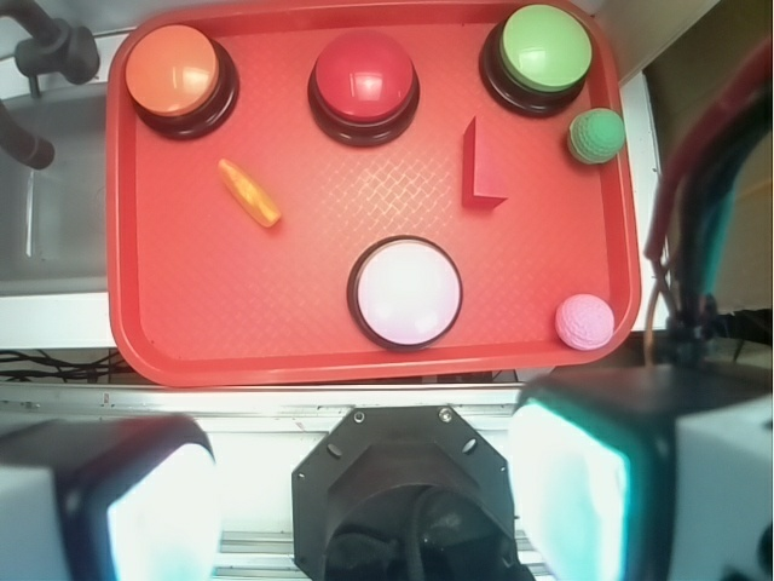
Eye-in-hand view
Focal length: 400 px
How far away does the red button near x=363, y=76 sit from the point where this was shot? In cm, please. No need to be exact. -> ~29 cm
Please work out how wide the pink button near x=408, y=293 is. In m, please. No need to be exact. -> ~0.08 m
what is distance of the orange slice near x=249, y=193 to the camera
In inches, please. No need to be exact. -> ~12 in
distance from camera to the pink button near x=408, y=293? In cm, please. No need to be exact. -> ~29 cm
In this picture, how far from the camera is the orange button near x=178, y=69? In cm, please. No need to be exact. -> ~29 cm
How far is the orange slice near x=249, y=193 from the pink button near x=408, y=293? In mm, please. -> ~142 mm
